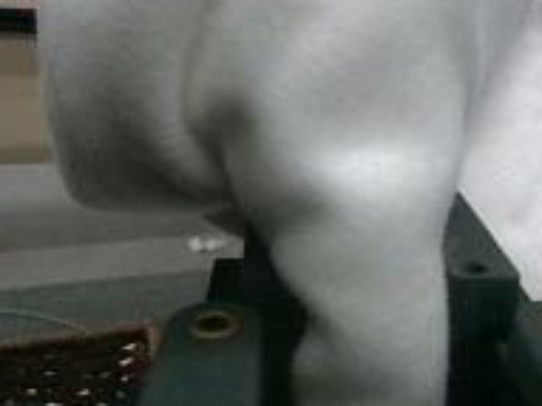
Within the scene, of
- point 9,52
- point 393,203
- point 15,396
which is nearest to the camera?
point 393,203

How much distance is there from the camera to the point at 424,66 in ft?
0.22

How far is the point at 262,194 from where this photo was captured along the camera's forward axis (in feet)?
0.23

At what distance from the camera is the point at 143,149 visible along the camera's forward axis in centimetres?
8.2

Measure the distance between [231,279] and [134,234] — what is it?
77.02 inches

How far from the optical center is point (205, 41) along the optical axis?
0.237ft

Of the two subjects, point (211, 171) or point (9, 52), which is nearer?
point (211, 171)

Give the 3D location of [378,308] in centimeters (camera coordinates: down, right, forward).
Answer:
(1.2, 1.2, 6.7)

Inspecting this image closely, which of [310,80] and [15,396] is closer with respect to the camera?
[310,80]

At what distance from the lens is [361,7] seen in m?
0.07

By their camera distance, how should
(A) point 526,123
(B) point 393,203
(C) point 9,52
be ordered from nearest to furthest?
(B) point 393,203 → (A) point 526,123 → (C) point 9,52

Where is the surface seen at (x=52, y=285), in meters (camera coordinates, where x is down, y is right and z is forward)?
(0.223, -0.591, 1.701)

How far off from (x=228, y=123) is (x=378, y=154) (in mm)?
18

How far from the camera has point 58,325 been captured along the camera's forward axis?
5.068ft

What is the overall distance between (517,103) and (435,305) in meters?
0.07

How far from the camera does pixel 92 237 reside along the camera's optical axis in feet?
6.42

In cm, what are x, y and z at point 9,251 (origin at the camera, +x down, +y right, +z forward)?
(14.0, -76.0, 183.0)

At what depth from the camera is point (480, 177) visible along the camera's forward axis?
122 millimetres

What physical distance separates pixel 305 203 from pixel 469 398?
0.04 meters

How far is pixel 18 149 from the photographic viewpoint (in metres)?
1.57

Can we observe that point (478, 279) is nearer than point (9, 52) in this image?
Yes
